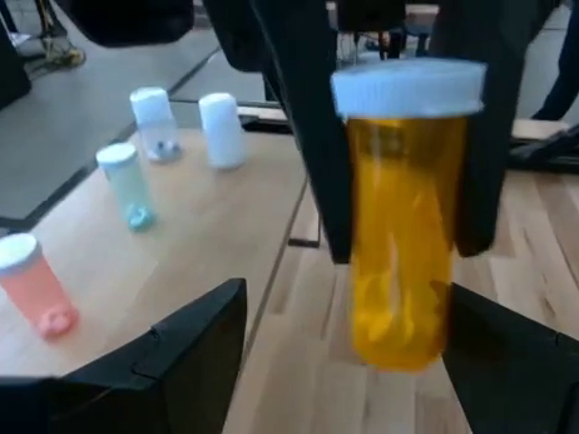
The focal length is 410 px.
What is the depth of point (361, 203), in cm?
8.3
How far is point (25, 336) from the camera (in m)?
0.240
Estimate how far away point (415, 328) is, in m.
0.084
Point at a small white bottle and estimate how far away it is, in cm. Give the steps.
Location: (156, 123)
Edges: (145, 88), (167, 161)
Size in pixels = √((167 − 145)² + (161 − 88)²) = 76 px
Physical size ≈ 6.8 cm
Depth = focal length × physical size / size in pixels = 410 × 6.8 / 76 = 36.7 cm
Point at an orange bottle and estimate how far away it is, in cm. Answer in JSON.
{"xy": [406, 99], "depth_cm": 7.2}
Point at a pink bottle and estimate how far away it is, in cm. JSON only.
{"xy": [14, 264], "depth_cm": 19.9}
